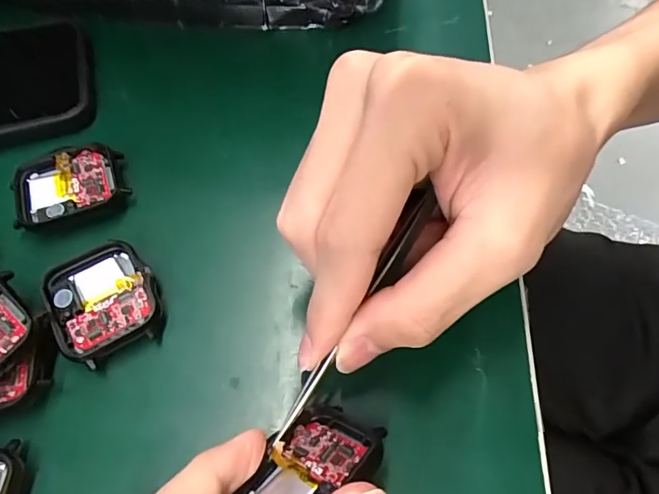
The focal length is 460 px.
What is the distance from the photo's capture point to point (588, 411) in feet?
1.055

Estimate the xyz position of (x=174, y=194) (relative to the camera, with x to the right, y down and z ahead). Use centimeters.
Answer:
(-7.6, -2.6, 22.7)

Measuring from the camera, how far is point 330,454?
0.145m

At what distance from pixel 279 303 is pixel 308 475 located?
0.068 metres

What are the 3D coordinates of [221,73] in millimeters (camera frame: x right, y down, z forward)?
(-63, -102, 270)

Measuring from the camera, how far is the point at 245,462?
14.0cm

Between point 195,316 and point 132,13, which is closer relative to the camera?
point 195,316

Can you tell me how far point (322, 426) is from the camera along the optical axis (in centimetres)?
15.7

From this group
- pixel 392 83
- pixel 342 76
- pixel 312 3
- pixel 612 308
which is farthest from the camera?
pixel 612 308

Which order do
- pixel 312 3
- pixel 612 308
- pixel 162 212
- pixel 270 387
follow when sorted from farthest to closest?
pixel 612 308 > pixel 312 3 > pixel 162 212 > pixel 270 387

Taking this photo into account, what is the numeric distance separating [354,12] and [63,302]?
8.31 inches

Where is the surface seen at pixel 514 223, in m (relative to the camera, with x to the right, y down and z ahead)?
(0.056, -0.007, 0.139)

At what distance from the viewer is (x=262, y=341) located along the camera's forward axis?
181 millimetres

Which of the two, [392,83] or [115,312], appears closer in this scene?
[392,83]

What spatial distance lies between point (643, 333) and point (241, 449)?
0.981 ft

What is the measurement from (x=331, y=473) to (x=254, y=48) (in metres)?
0.232

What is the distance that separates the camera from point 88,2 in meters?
0.264

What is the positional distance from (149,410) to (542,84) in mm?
180

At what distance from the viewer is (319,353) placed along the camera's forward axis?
0.154 meters

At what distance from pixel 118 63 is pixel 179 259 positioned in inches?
5.46

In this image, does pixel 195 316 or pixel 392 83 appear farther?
pixel 195 316

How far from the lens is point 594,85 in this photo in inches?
6.72

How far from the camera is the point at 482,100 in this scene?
0.445 ft
